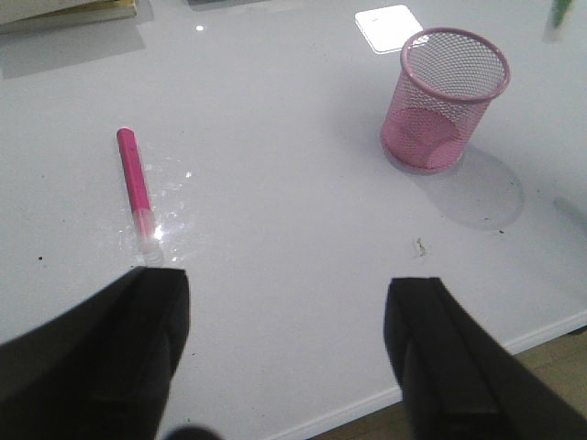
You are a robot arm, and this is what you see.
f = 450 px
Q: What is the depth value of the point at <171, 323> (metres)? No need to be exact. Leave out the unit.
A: 0.10
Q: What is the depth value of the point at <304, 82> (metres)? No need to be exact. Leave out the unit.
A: 0.49
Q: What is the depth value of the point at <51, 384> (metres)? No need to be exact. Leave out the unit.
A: 0.07
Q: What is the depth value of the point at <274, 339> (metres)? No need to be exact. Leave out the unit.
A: 0.34
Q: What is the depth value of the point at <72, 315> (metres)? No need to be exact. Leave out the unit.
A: 0.09
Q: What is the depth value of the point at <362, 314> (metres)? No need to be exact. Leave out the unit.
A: 0.35
